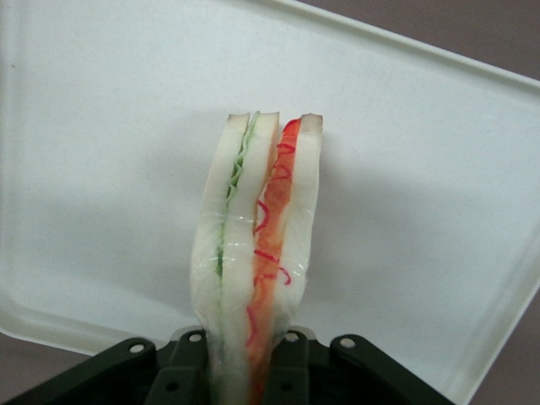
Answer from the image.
Which one is farther, camera-wise: the wedge located at column 257, row 262 or pixel column 483, row 100?
Answer:
Pixel column 483, row 100.
From the camera's point of view, which is nearer: pixel column 70, row 335 or pixel column 272, row 364?
Answer:
Pixel column 272, row 364.
From where the camera sits, does pixel column 465, row 65 lie nearer than pixel column 34, row 250?
Answer:
Yes.
Report the depth value at pixel column 40, row 20. Give it in centimetres.
Answer:
Roughly 18.9 cm.
Could you estimate how far pixel column 77, row 241 is from the camera? Give it in centimetres.
Answer:
Roughly 23.0 cm.
